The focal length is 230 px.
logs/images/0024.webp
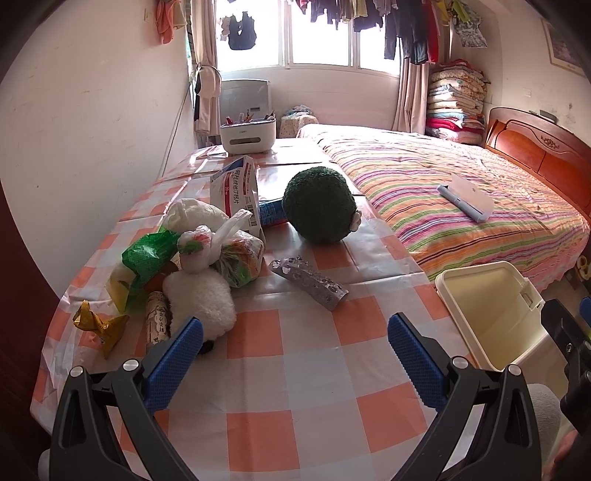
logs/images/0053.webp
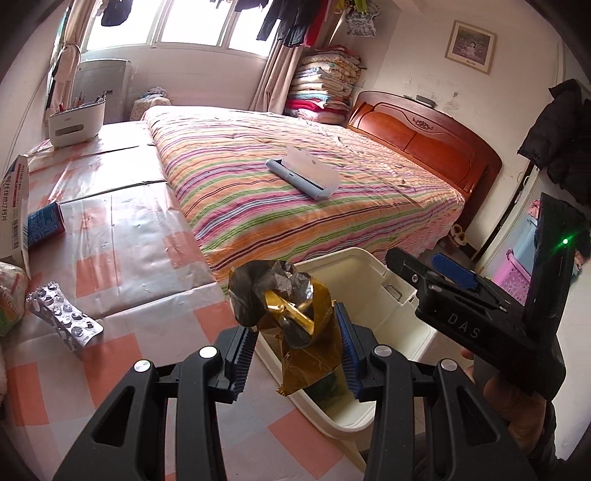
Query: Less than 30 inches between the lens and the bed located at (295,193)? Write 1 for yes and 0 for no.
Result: 1
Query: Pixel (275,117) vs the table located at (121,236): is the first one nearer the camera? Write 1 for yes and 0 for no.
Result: 0
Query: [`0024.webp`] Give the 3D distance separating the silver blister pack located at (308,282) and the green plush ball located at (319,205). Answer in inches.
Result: 4.1 inches
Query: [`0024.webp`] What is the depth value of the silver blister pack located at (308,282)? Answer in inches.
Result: 10.1 inches
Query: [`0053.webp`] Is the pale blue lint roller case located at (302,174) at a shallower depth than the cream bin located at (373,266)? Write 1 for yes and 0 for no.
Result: 0
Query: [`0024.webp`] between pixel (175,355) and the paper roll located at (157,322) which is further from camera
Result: the paper roll located at (157,322)
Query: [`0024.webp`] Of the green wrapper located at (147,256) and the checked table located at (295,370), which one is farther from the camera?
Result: the green wrapper
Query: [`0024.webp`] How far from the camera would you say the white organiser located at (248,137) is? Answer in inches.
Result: 27.9 inches
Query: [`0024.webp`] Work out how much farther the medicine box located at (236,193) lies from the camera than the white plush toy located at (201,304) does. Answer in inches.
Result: 4.9 inches
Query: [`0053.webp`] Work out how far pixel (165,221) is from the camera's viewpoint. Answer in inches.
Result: 10.1 inches
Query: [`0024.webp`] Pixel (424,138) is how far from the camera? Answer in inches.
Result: 49.6 inches
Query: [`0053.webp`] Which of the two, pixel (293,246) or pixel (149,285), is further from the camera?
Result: pixel (293,246)
